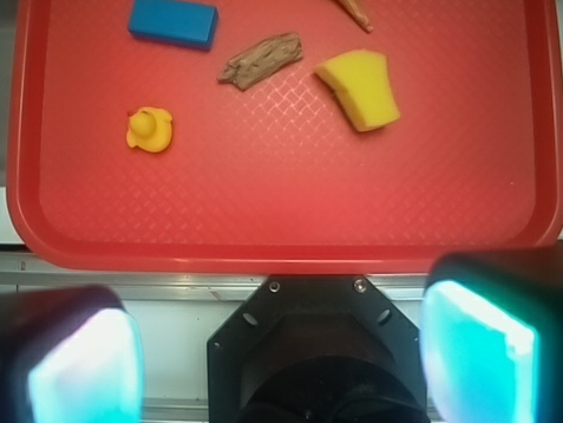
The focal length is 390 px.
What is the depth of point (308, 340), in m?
0.219
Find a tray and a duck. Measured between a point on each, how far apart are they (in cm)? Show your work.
Tray: at (280, 179), depth ≈ 28.2 cm
Duck: at (148, 131), depth ≈ 26.3 cm
Offset in the image plane ≈ 9.5 cm
Depth offset = 28.2 − 26.3 = 1.9 cm
Distance = √(offset in the image plane² + depth offset²) = √(9.5² + 1.9²) = 9.7 cm
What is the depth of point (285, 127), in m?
0.285
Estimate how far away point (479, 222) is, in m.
0.283
